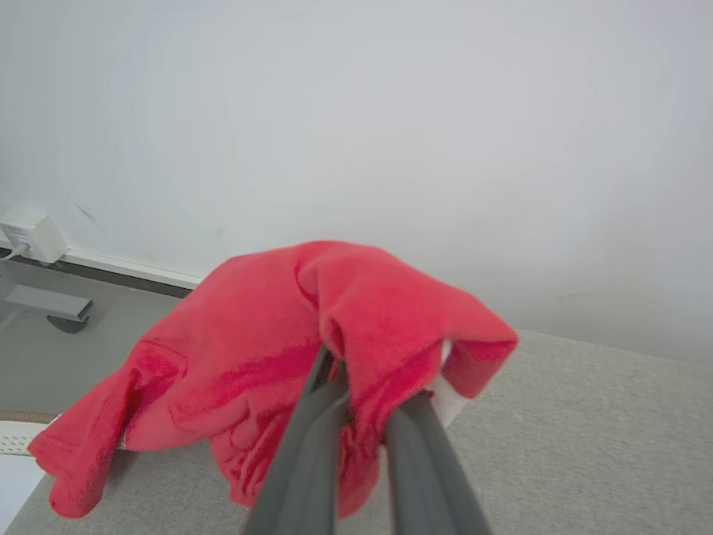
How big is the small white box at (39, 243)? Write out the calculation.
Physical size ≈ 11.9 cm
Opposite edges: (15, 208), (52, 262)
Size in pixels = √((52 − 15)² + (262 − 208)²) = 65 px
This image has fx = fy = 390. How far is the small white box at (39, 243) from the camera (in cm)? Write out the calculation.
Depth = focal length × physical size / size in pixels = 390 × 11.9 / 65 = 71.4 cm
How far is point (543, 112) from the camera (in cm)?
37.6
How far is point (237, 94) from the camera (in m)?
0.452
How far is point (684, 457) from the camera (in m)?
0.237
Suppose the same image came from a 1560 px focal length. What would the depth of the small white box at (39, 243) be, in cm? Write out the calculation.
Depth = focal length × physical size / size in pixels = 1560 × 11.9 / 65 = 285.6 cm
